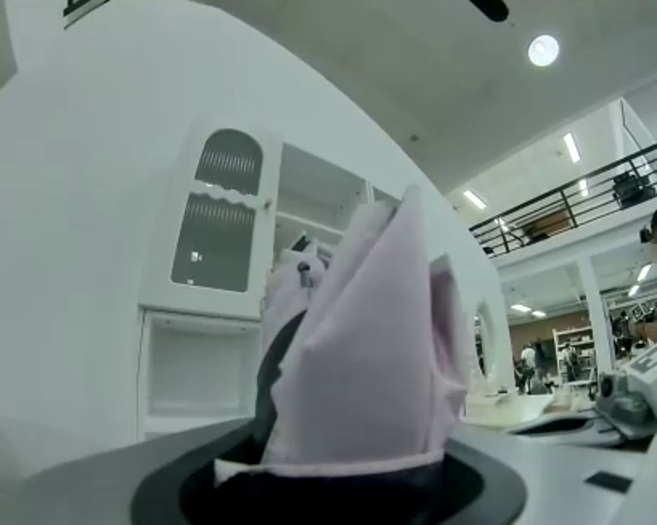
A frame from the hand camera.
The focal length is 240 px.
Of pixel (199,347) and pixel (196,281), the one sitting further away is pixel (199,347).
The image puts pixel (310,193) at a depth of 107.7 cm.
Taking depth into account, pixel (228,241) and pixel (203,174) are 22.1 cm apart.
The scene depth at pixel (469,307) is 157.3 cm.
